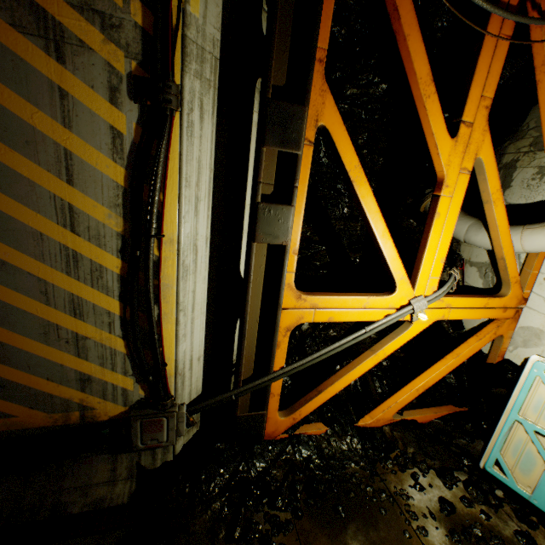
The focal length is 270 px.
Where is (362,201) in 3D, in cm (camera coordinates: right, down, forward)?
(115, -91, 347)

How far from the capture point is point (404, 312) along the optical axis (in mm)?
4094

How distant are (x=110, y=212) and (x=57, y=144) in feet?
2.30

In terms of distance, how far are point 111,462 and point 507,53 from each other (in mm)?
7890

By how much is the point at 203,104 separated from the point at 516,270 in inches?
214

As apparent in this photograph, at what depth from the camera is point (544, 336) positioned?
466cm

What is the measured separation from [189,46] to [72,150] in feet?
4.76

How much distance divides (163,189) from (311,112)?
1797 millimetres

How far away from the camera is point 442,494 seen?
13.0 ft

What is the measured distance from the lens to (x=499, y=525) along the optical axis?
144 inches

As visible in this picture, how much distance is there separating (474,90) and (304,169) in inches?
96.6

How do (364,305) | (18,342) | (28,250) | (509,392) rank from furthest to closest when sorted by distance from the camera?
1. (509,392)
2. (364,305)
3. (18,342)
4. (28,250)

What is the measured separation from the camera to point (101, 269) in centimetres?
289

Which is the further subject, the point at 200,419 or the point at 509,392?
the point at 509,392

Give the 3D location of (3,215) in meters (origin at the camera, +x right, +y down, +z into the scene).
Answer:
(-2.50, -0.53, 2.53)

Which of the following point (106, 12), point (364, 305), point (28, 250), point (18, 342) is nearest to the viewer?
point (106, 12)

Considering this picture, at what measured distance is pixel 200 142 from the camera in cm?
292

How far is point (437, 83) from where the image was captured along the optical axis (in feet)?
14.3

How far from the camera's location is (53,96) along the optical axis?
2377 mm

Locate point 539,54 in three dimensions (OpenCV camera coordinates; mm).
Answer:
(3530, -2877, 3604)

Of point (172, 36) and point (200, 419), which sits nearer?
point (172, 36)

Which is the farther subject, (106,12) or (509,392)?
(509,392)

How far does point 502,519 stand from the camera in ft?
12.3
